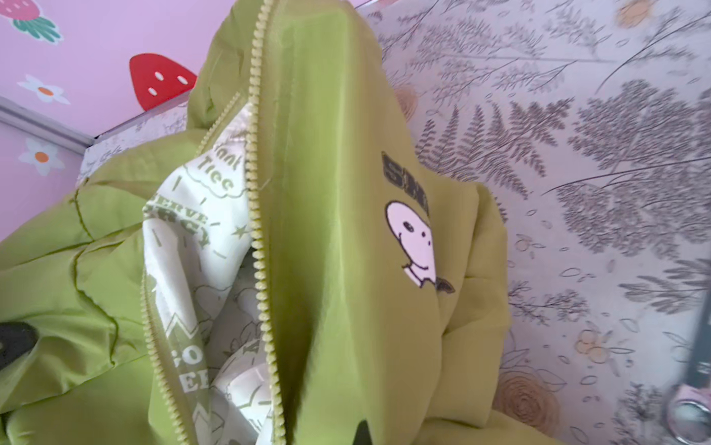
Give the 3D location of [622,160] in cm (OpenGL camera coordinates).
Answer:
(16.4, 3.5, -20.0)

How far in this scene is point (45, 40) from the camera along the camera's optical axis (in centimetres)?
50.7

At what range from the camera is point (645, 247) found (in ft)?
0.591

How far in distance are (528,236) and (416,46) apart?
0.193m

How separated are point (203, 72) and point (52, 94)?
1.292ft

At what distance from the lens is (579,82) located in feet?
0.745

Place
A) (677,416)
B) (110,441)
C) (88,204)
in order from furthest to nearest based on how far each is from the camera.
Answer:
(88,204), (110,441), (677,416)

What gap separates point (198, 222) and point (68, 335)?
15.5cm

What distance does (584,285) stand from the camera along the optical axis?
19.0 cm

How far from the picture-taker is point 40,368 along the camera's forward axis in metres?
0.232

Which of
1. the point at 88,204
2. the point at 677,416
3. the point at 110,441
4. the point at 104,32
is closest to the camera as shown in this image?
the point at 677,416

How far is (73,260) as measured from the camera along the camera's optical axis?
244 millimetres

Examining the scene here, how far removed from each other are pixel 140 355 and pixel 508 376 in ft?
0.831

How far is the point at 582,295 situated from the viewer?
19.0cm

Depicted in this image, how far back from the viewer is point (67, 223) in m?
0.256

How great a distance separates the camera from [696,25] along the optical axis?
0.657 feet

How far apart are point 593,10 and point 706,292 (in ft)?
0.618

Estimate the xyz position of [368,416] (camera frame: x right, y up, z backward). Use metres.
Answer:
(0.003, -0.044, -0.079)

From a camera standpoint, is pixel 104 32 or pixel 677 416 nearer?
pixel 677 416

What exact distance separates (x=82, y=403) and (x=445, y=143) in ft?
1.013

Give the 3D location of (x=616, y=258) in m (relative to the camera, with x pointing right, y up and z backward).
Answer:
(0.152, -0.019, -0.186)

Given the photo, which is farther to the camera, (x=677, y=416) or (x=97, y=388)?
(x=97, y=388)

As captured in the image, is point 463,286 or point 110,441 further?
point 110,441
